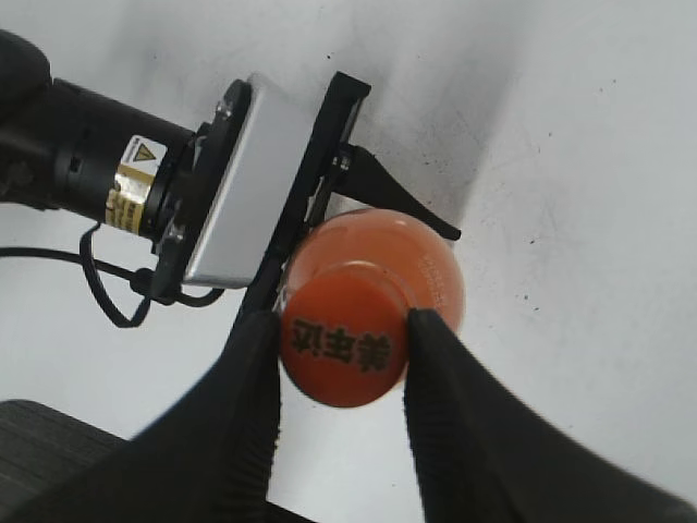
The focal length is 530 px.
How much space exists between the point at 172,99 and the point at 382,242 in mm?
261

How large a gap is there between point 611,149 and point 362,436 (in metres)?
0.242

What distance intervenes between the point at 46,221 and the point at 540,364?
34.8 cm

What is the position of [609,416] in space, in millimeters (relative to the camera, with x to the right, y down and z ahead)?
(162, 110, 339)

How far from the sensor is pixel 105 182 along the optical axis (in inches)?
8.74

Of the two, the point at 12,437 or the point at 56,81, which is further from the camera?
the point at 12,437

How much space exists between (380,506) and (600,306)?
0.195 metres

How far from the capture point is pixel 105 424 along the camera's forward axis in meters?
0.383

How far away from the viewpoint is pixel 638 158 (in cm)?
32.6

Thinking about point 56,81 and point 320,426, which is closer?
point 56,81

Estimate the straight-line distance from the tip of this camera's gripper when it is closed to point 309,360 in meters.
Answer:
0.012

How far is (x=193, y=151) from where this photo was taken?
0.222 metres

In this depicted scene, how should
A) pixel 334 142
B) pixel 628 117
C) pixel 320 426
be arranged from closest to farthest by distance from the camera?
pixel 334 142 < pixel 628 117 < pixel 320 426

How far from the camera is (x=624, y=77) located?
0.323 m

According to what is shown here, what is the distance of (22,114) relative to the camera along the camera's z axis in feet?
0.697

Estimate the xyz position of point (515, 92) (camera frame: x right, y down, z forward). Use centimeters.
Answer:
(10.2, -9.2, 33.2)

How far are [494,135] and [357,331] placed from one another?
0.840 feet

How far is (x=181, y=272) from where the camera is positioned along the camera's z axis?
0.563ft

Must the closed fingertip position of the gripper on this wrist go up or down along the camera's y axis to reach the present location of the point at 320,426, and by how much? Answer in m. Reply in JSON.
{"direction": "down", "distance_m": 0.100}

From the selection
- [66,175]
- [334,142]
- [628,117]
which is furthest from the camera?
[628,117]

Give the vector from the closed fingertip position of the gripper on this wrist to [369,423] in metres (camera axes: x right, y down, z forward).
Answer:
(0.014, 0.096, 0.237)

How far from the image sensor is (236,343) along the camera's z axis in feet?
0.330

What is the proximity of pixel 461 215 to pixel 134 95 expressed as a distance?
0.232 metres

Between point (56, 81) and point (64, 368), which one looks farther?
point (64, 368)

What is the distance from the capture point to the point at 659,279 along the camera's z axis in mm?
329

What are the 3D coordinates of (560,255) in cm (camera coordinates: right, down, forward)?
(13.1, 0.9, 33.6)

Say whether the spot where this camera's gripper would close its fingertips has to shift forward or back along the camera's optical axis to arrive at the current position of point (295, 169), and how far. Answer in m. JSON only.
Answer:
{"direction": "forward", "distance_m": 0.053}
